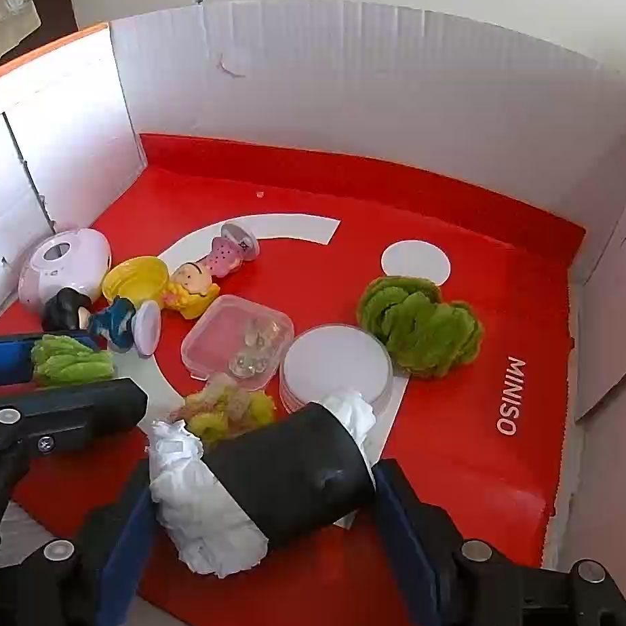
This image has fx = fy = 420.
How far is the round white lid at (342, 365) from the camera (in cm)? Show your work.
Actual size ~ 3.6 cm
Edges: (283, 361), (391, 369)
Size in pixels = sqrt((391 - 283)**2 + (369 - 361)**2) = 108 px
Depth = focal length * actual size / size in pixels = 420 * 3.6 / 108 = 14.0 cm
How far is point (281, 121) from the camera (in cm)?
18.9
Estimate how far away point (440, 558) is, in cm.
7.0
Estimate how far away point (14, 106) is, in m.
0.146
